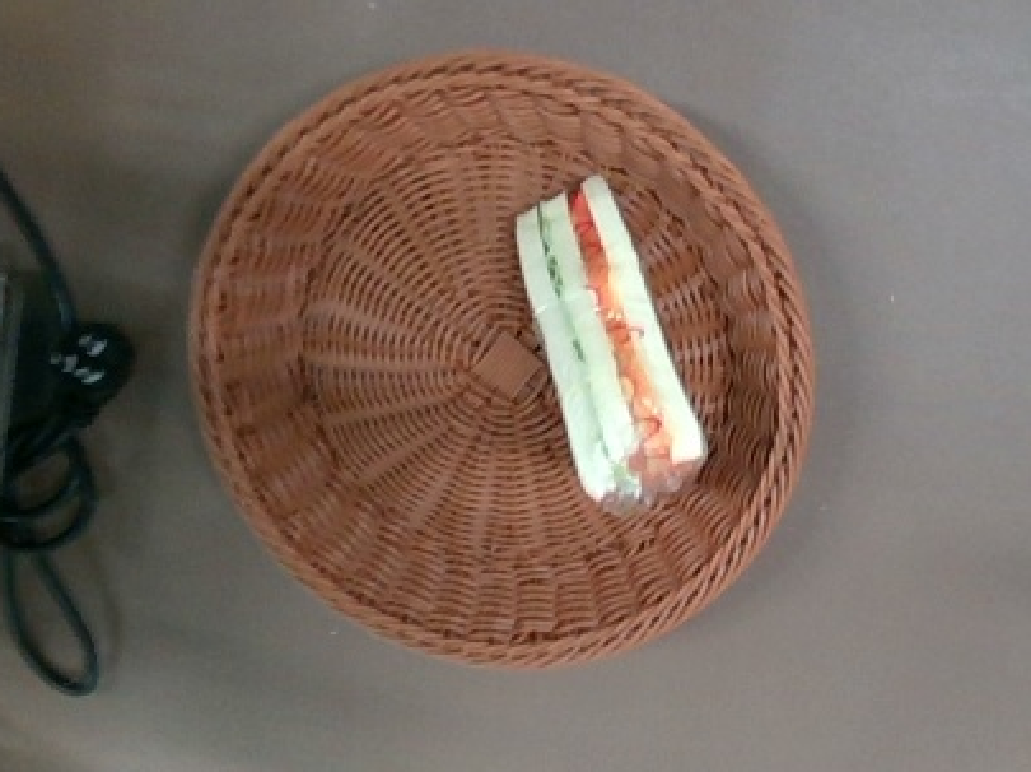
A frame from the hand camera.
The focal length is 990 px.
Suppose a gap were cut just big enough for the reddish-brown wicker basket near [378, 398] to drop through. Could the sandwich be dropped through it? Answer: Yes.
Which one could be packed into the other's tight-fitting case, the sandwich or the reddish-brown wicker basket near [378, 398]? Answer: The sandwich.
